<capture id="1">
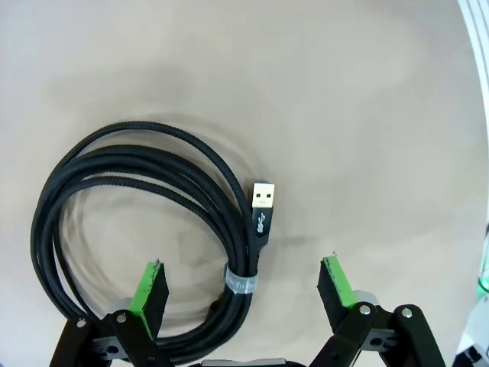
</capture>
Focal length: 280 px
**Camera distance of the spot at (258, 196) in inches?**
5.7

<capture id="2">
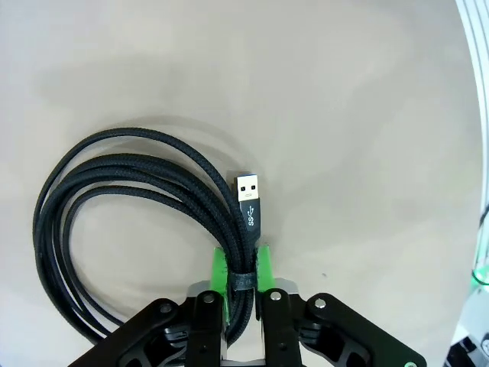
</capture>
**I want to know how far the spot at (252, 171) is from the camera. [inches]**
5.7

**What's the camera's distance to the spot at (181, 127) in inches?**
5.3

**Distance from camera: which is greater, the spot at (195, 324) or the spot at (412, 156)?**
spot at (412, 156)

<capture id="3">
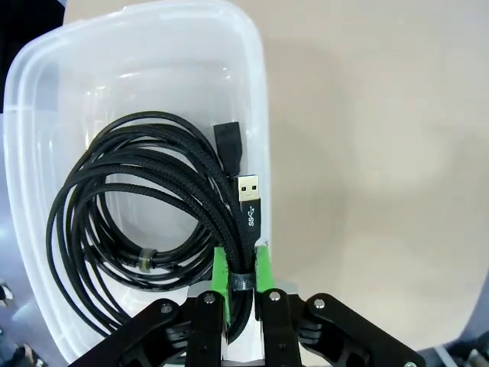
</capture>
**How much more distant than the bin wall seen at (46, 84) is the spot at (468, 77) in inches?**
1.7

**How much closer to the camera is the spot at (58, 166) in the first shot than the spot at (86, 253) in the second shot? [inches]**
0.8

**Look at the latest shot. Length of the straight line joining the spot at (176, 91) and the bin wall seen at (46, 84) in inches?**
5.1

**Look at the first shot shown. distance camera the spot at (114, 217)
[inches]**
6.0

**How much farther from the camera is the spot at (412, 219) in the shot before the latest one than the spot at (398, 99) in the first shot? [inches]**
1.0

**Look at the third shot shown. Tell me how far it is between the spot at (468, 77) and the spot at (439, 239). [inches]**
8.1

